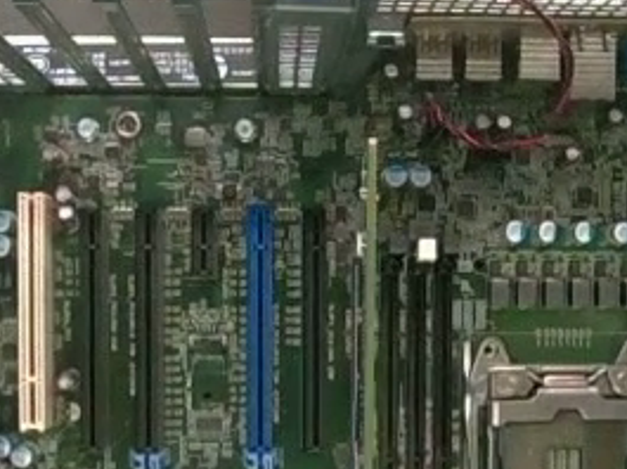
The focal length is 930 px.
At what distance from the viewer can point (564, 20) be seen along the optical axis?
1.063 ft

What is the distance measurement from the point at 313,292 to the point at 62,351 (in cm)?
9.6

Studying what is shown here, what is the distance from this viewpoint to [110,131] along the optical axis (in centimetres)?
35.2

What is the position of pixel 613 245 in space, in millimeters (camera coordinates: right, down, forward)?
(115, 4, 356)

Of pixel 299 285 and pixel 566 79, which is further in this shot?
pixel 299 285

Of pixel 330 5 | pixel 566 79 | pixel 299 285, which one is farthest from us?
pixel 299 285

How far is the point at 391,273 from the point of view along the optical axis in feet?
1.145

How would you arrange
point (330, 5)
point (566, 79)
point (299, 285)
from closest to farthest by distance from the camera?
point (330, 5) → point (566, 79) → point (299, 285)

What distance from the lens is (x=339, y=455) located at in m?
0.347

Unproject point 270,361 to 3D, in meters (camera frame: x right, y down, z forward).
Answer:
(-0.016, 0.047, 0.342)

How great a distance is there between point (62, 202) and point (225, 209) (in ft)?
0.194

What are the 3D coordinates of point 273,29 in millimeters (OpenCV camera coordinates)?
(-11, -57, 266)

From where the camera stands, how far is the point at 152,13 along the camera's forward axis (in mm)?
259

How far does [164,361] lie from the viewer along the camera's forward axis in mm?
347

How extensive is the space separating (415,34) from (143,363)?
0.503 feet

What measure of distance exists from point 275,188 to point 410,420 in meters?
0.101

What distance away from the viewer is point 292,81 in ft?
1.095

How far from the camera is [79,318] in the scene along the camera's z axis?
34.6 cm

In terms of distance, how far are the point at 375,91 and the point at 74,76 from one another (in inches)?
4.30

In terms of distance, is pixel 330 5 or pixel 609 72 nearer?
pixel 330 5

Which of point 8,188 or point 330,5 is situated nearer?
point 330,5

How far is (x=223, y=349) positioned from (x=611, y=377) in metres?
0.147

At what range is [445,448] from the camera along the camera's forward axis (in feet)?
1.133
